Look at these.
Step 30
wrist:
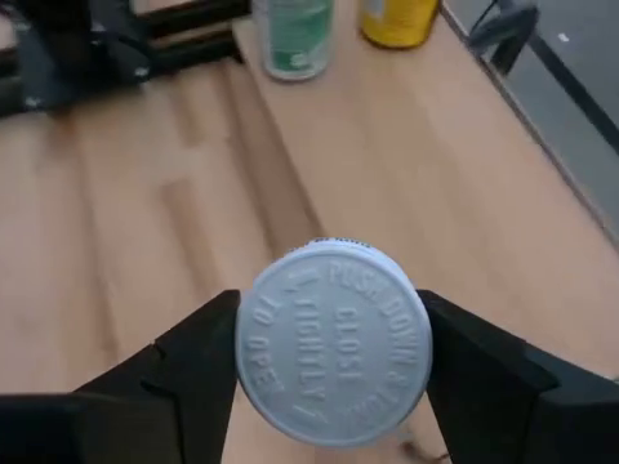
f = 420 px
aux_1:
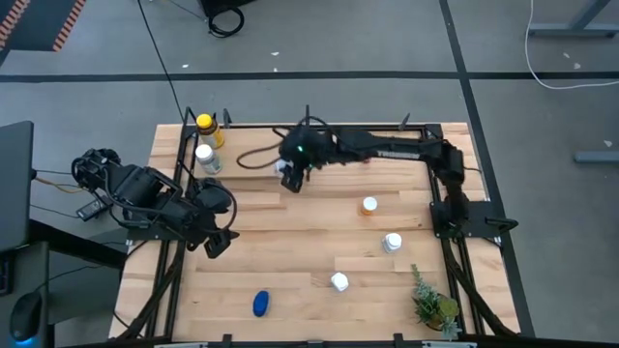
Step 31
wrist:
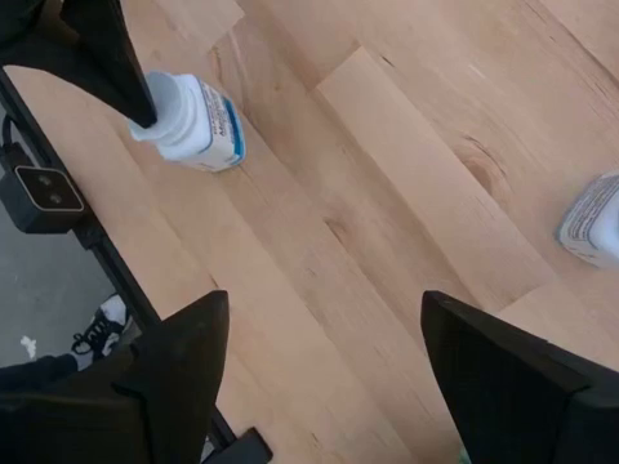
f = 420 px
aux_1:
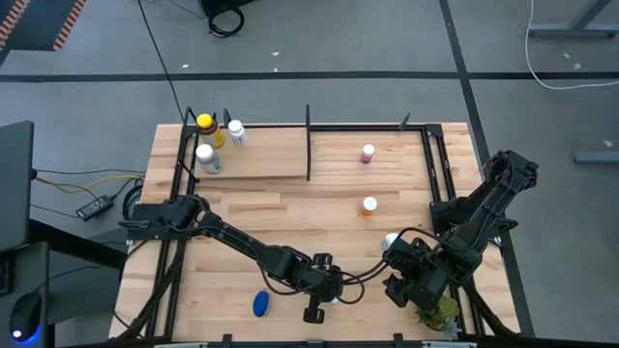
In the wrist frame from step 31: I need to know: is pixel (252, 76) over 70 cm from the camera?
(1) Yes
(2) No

2

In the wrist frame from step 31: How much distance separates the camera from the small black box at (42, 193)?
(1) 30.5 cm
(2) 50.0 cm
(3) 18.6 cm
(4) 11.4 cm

1

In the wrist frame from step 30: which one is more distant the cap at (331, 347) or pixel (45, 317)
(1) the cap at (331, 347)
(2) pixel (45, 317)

2

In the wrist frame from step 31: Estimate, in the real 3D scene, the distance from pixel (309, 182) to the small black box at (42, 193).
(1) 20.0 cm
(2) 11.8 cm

1

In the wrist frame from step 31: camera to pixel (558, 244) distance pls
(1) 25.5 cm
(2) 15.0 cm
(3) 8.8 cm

1

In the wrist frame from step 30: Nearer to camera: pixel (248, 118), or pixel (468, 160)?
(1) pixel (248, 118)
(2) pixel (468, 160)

2

